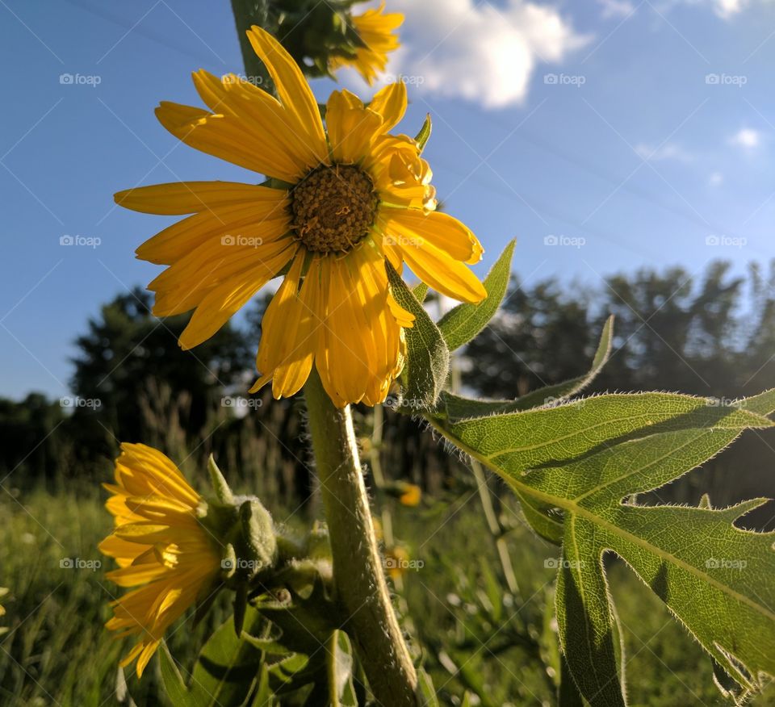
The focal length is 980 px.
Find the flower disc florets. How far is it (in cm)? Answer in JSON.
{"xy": [333, 208], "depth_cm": 23.9}
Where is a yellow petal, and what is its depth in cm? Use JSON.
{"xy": [193, 196], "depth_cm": 22.6}
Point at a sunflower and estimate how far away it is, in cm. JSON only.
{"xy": [303, 227], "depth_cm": 24.3}
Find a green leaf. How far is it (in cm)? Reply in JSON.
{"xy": [534, 396], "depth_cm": 23.7}
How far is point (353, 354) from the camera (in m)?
0.22
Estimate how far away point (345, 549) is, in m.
0.23
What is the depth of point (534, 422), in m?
0.22
